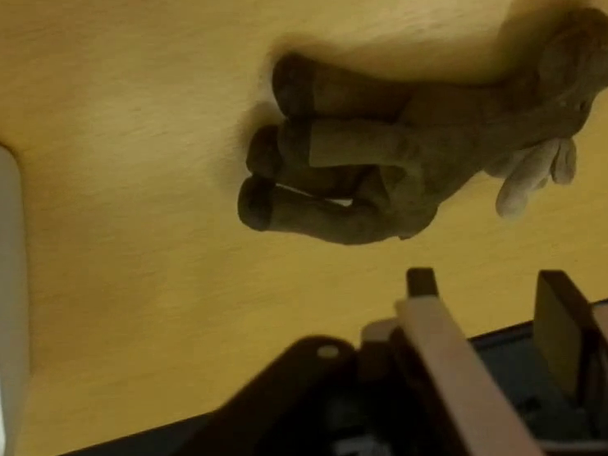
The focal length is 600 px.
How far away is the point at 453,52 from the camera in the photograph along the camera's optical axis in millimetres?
333

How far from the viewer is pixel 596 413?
0.414 feet

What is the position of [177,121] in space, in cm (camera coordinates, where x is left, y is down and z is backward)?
(7.2, -6.2, -36.0)

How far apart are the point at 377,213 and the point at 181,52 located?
14.6 centimetres

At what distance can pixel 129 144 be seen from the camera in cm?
37.2

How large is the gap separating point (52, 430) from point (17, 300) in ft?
0.883

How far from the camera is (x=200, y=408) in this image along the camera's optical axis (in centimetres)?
62.4

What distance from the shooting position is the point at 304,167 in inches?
14.11

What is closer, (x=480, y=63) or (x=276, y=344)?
(x=480, y=63)

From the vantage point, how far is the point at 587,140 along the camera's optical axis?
1.264 ft

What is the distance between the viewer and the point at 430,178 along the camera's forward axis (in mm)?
345

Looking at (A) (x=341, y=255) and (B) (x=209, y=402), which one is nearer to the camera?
(A) (x=341, y=255)

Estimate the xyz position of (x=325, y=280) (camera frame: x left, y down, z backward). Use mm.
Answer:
(-18, 42, -482)

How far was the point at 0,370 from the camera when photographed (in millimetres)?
383

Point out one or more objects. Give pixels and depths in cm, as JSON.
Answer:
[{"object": "brown plush toy", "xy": [427, 136], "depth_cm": 32.9}]

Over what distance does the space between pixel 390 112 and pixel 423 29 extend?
49mm

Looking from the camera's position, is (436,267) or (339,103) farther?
(436,267)
